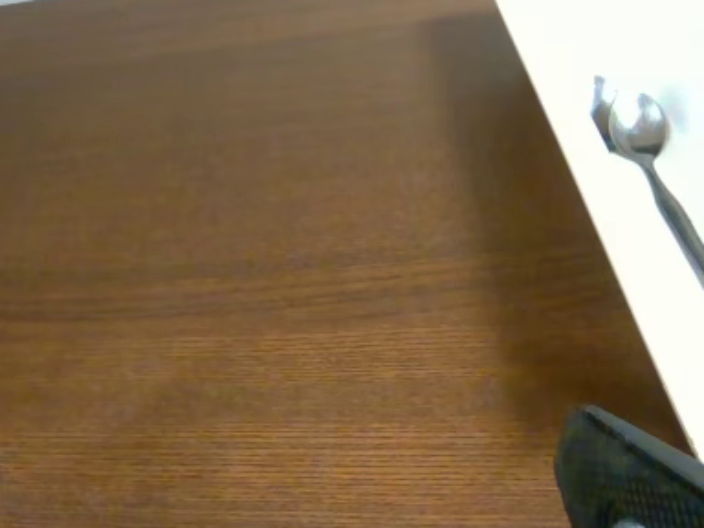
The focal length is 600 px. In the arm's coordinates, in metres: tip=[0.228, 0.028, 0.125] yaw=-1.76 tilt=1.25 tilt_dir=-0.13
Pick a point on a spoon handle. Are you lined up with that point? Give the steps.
Spoon handle: pixel (671, 209)
Spot straight below the gripper: below the image
Offset right in the image ~ 0.168 m
Offset up in the image ~ 0.164 m
Image right, in the arm's axes = (cos(yaw), sin(yaw)) = (cos(-1.76), sin(-1.76)) = (-0.188, -0.982)
Image up, in the arm's axes = (-sin(yaw), cos(yaw)) = (0.982, -0.188)
Move = offset right * image right + offset up * image up = 0.168 * (-0.188, -0.982) + 0.164 * (0.982, -0.188) = (0.129, -0.196) m
Goal = tip + move = (0.228, 0.028) + (0.129, -0.196) = (0.357, -0.168) m
Length of the move = sqrt(0.129**2 + (-0.196)**2) = 0.235 m
Lined up (within 0.02 m)? 0.235 >= 0.02, so no
